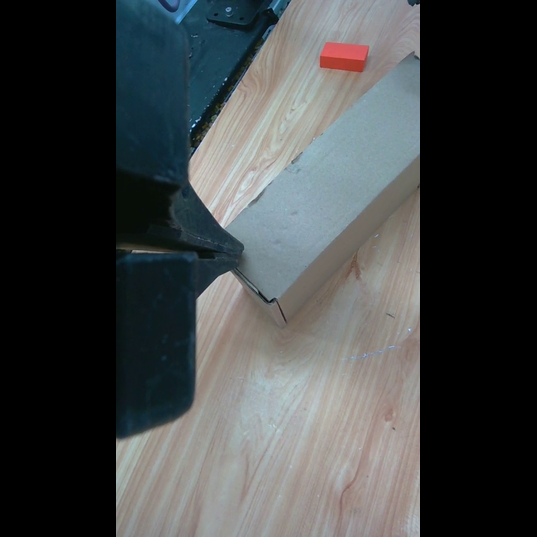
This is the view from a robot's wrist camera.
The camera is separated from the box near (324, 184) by 15.3 centimeters.
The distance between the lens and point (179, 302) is 3.3 centimeters.
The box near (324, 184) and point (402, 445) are 18.2 centimeters apart.
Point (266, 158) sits 28.3 centimeters from the camera.
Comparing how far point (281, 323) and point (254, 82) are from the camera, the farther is point (254, 82).
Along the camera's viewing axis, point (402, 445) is 18.5 centimeters out.
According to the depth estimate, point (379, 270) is 22.7 centimeters from the camera.
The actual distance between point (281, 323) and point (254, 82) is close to 28.8 centimeters.
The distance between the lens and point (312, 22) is 34.7 centimeters.
